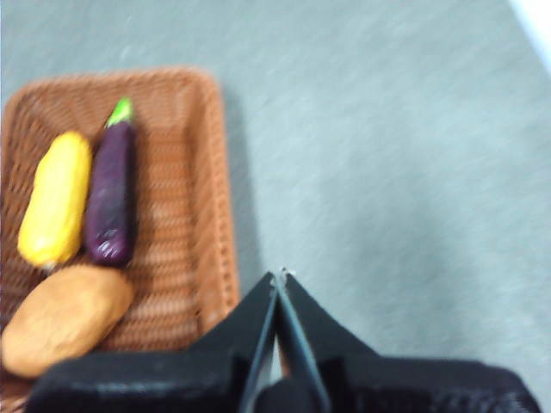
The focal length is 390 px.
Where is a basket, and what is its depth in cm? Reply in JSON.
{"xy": [194, 185], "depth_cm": 38.3}
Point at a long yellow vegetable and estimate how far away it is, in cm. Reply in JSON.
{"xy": [55, 198], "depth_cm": 32.3}
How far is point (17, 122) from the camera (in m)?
0.353
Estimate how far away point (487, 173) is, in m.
0.425
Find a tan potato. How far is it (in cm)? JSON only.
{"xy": [64, 319], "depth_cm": 26.2}
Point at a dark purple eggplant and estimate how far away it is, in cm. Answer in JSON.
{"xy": [111, 202], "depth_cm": 32.8}
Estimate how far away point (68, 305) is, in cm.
26.5
